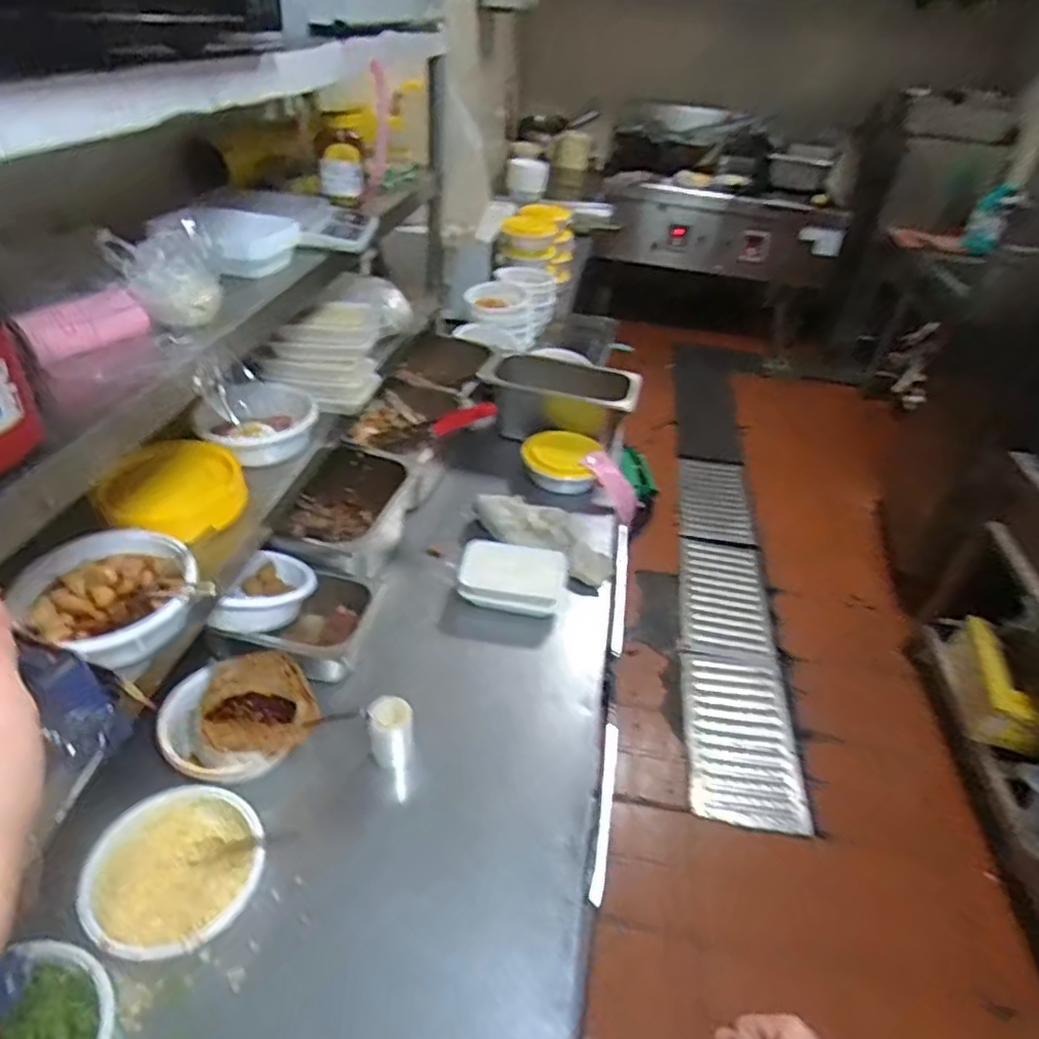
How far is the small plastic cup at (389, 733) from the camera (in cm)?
86.8
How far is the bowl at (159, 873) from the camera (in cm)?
73.1
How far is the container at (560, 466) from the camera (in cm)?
141.8
